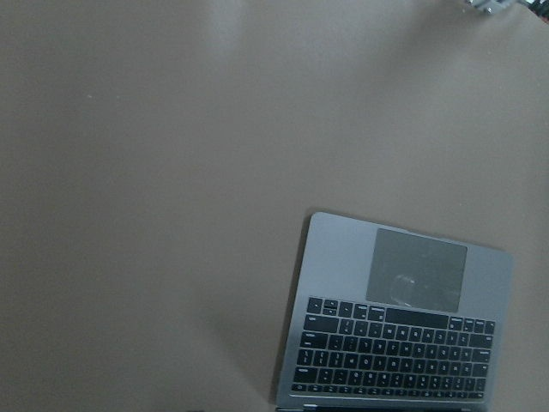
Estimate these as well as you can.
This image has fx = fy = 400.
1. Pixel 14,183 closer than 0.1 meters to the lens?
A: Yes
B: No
B
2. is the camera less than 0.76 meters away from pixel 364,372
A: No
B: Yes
B
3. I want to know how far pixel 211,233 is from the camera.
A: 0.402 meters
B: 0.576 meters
A
